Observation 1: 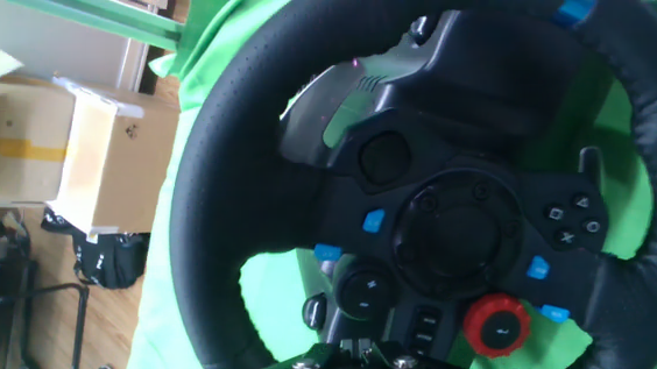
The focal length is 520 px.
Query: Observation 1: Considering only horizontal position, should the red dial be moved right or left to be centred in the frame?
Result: left
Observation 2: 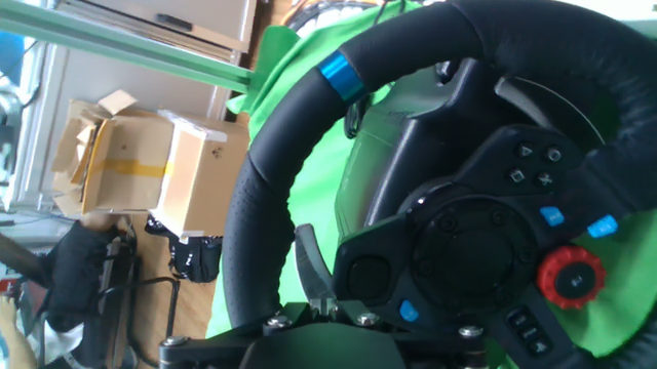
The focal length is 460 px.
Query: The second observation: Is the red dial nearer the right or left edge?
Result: right
